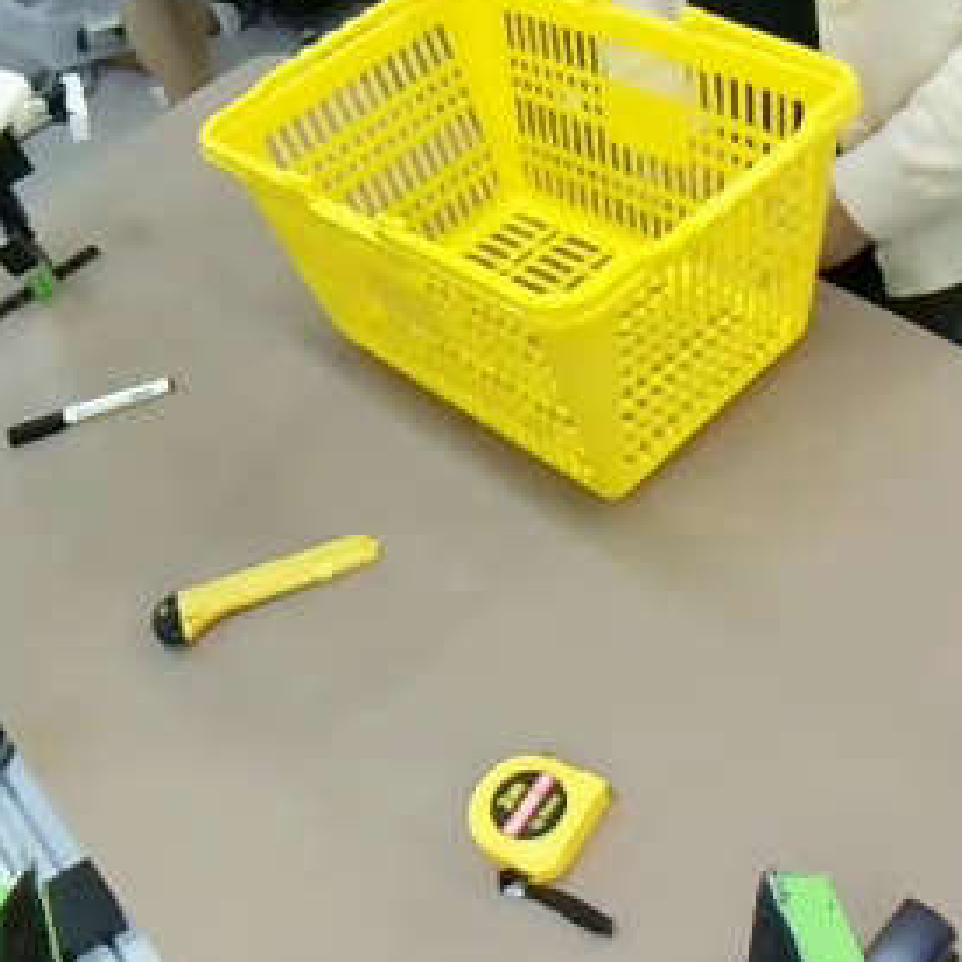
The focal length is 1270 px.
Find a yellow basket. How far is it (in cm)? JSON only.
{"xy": [547, 197], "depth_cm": 93.1}
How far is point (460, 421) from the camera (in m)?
0.82
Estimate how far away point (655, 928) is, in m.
0.57
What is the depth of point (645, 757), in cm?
62.9
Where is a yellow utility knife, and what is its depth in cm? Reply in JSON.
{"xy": [190, 610], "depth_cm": 76.5}
